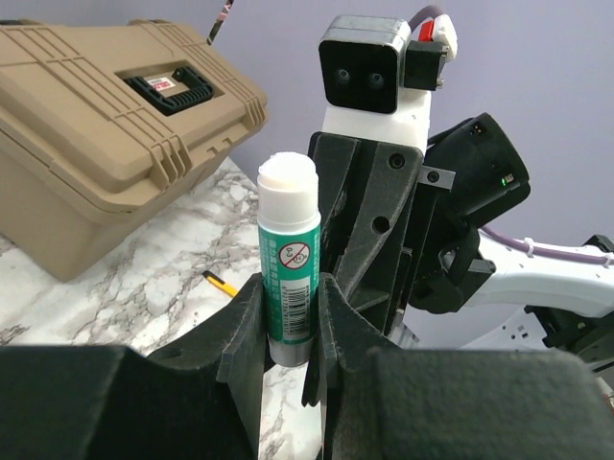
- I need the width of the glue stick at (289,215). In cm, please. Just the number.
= 1.8
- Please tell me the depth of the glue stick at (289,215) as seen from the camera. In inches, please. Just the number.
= 4.2
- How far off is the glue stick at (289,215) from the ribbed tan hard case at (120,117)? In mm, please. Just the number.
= 371
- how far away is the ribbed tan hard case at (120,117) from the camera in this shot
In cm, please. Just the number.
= 39.9
